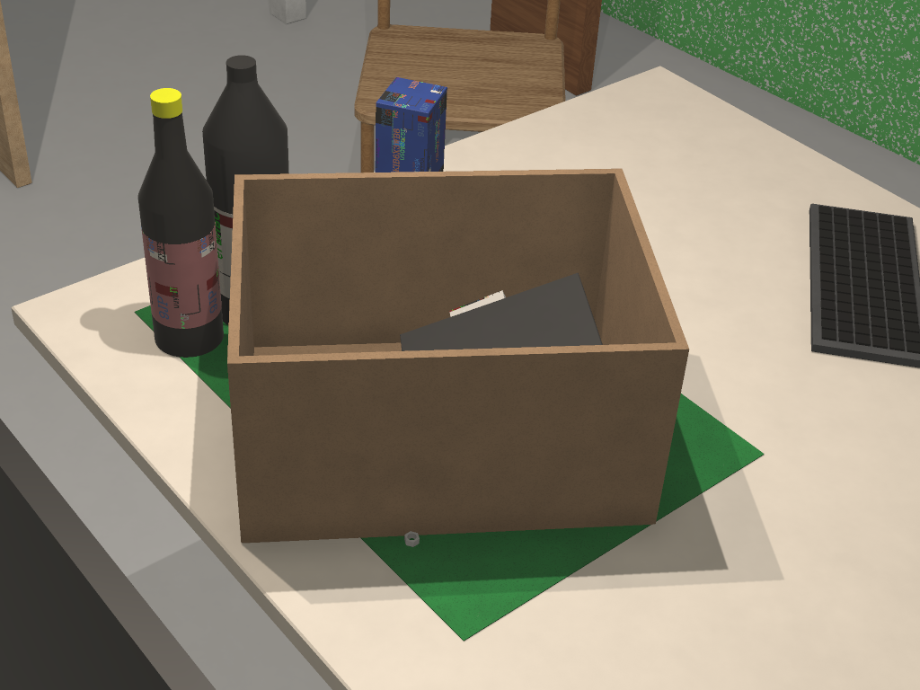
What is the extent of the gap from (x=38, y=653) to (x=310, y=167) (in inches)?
101.08

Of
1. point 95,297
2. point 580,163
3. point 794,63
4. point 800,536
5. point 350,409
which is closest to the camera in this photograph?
point 350,409

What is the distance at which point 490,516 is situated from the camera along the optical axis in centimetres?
131.3

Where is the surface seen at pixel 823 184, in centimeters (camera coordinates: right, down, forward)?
(49.0, -21.6, 185.6)

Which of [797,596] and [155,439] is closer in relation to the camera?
[797,596]

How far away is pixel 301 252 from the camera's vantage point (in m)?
1.45

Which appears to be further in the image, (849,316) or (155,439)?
(849,316)

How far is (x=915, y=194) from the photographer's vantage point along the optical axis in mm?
3549

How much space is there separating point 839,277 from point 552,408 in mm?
583

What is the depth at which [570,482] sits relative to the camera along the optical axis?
1295mm

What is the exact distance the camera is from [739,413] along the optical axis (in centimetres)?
148.1

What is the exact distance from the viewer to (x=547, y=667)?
120.4cm

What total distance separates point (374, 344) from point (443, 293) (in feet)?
0.33

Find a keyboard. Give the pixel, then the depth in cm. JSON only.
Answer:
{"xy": [864, 286], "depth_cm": 164.7}

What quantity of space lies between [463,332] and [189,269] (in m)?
0.30

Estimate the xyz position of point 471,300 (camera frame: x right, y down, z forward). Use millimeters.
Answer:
(12, -49, 1514)

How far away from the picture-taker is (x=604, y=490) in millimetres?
1307

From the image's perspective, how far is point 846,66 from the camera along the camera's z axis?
3.71 m
